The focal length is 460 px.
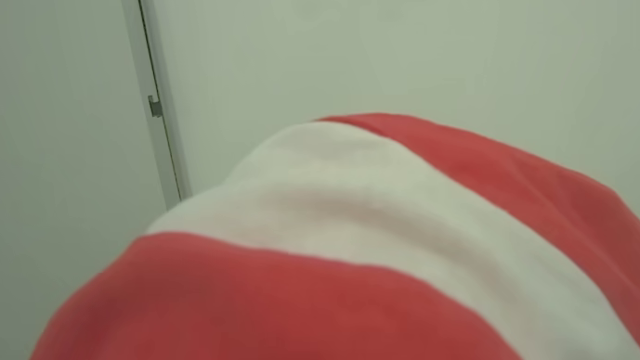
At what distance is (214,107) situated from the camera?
794 millimetres

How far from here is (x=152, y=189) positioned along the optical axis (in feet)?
2.786

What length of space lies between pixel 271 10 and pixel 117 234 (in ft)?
1.466

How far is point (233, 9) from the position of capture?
698 millimetres

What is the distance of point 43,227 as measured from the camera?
29.05 inches

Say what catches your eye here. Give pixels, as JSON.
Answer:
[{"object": "red garment", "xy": [370, 336]}]

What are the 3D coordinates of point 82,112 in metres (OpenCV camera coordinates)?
(-0.351, -0.102, 0.744)

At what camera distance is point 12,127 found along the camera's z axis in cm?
70.9

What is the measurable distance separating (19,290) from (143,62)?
0.393 meters

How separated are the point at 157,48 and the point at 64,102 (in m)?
0.175

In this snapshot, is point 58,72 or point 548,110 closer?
point 548,110

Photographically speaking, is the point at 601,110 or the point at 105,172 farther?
the point at 105,172

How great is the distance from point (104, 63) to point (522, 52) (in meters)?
0.626

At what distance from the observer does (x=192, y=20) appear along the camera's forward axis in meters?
0.755

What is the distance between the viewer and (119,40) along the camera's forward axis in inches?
30.38

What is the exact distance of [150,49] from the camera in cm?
81.8

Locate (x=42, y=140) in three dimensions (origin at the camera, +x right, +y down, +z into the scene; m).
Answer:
(-0.386, -0.057, 0.709)

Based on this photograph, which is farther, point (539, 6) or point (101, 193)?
point (101, 193)
